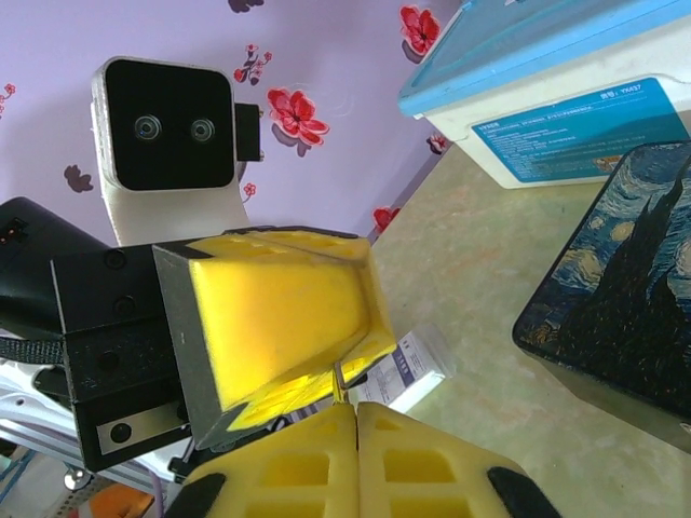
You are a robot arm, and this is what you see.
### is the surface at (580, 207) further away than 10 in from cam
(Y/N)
Y.

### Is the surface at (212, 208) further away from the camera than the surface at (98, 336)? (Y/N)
Y.

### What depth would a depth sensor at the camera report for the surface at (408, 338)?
Around 18.3 in.

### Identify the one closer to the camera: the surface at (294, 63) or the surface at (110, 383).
The surface at (110, 383).

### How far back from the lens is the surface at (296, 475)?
Around 2.9 in.

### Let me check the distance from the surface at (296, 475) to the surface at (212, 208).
Around 4.4 in.

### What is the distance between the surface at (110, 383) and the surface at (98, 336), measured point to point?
Around 0.6 in.

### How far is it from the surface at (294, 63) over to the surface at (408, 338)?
Around 19.2 in.

